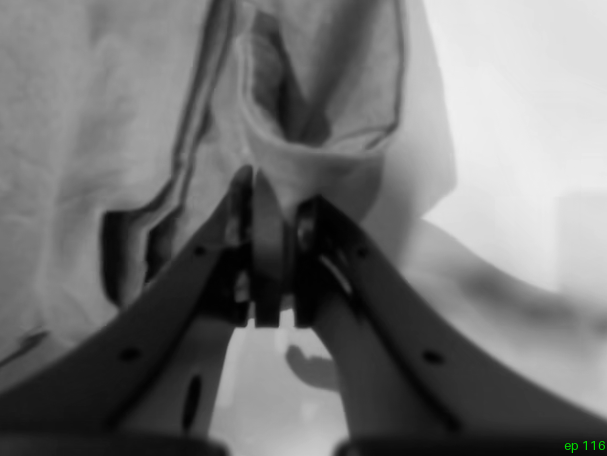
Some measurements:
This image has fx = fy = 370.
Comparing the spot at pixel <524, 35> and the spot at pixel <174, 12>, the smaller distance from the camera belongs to the spot at pixel <524, 35>.
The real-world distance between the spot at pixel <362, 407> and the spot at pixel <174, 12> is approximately 14.0 centimeters.
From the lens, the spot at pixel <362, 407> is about 7.6 centimeters away.
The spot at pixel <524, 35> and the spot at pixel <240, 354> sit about 15.7 centimeters from each other.
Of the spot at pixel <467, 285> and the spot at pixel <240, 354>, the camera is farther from the spot at pixel <240, 354>.
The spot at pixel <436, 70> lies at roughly 11.0 centimeters from the camera.
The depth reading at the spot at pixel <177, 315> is 6.5 centimeters.
